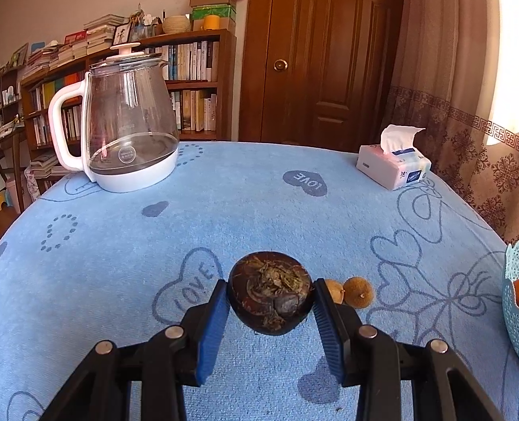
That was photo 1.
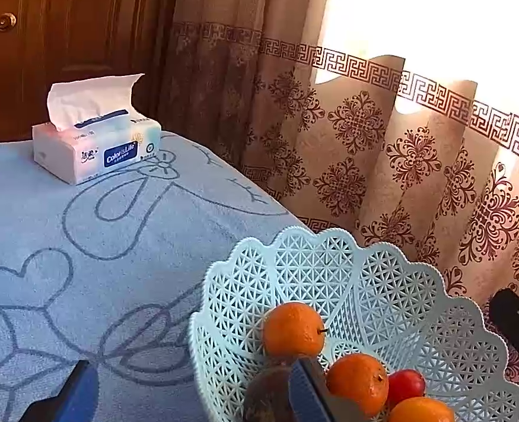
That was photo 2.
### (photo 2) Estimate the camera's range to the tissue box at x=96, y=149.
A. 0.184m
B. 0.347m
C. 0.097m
B

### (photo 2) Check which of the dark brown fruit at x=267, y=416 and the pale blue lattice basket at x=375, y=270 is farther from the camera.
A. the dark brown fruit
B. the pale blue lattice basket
B

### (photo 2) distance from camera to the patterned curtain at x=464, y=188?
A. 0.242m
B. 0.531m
B

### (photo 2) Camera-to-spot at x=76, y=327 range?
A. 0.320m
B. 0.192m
B

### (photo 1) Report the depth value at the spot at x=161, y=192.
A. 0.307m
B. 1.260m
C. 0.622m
A

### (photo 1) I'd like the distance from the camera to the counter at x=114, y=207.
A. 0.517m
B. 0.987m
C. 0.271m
C

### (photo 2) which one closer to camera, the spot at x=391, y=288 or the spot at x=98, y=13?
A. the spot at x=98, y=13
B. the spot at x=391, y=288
B

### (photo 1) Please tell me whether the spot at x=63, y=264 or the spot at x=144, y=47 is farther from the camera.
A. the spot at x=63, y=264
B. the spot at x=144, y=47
B

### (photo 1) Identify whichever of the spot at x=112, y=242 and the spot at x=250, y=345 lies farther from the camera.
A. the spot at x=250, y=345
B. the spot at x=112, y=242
B

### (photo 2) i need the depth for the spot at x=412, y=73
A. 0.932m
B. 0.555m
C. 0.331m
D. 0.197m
B

